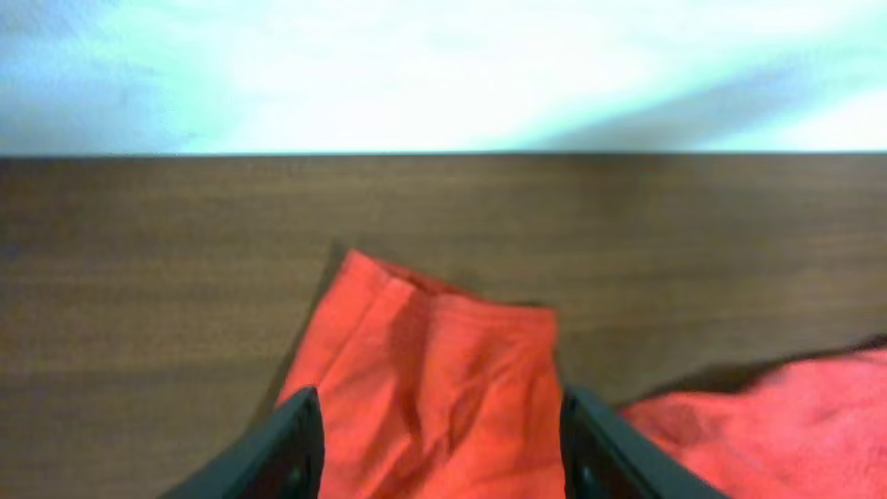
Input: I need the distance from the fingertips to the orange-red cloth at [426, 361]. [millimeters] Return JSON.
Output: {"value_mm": 213}
